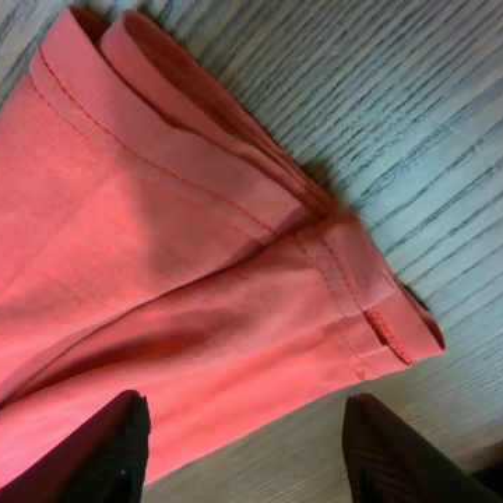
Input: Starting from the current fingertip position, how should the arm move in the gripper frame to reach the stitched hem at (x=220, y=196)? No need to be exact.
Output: left 1 cm, then up 3 cm, then forward 6 cm
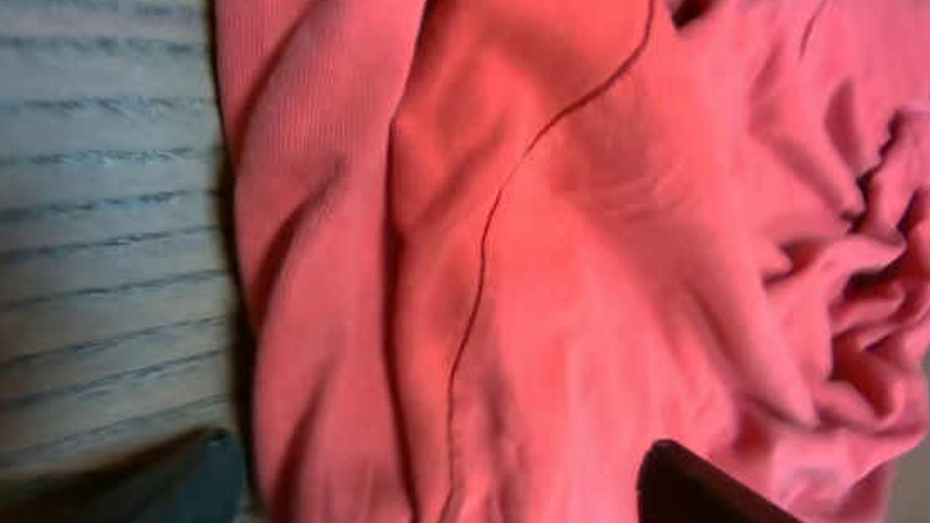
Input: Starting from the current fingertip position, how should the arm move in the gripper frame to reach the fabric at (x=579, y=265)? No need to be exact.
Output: right 4 cm, then up 1 cm, then forward 7 cm
